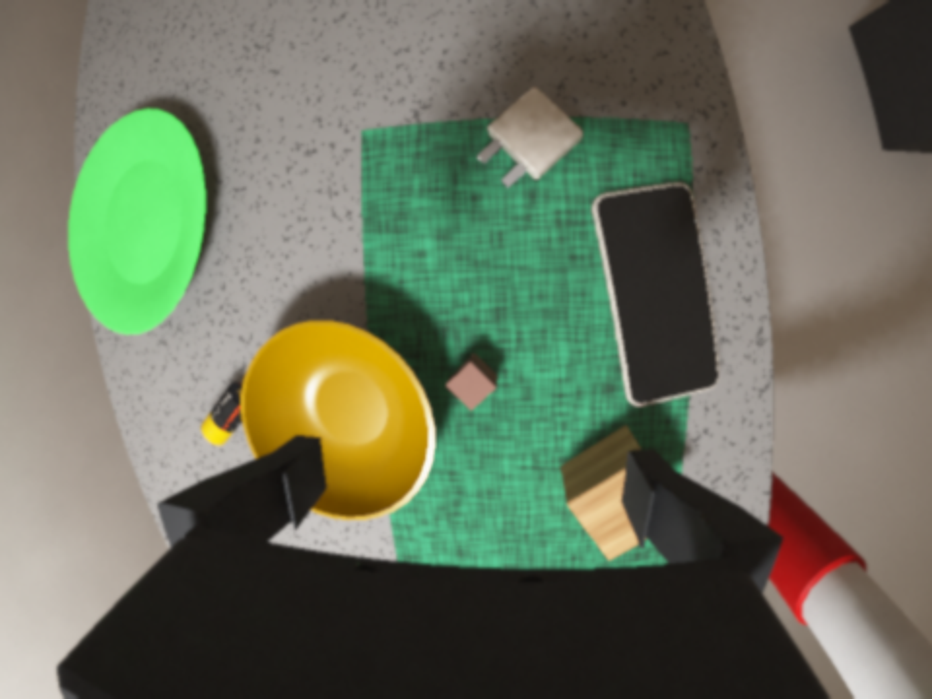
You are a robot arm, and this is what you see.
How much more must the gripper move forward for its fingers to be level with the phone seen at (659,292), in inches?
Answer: 5.9 in
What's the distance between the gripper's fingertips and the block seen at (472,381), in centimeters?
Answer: 13.4 cm
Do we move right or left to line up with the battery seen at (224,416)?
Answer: left
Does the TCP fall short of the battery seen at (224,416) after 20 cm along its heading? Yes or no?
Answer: no
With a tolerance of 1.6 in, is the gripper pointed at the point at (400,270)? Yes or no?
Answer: no
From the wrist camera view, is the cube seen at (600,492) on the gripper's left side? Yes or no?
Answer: no
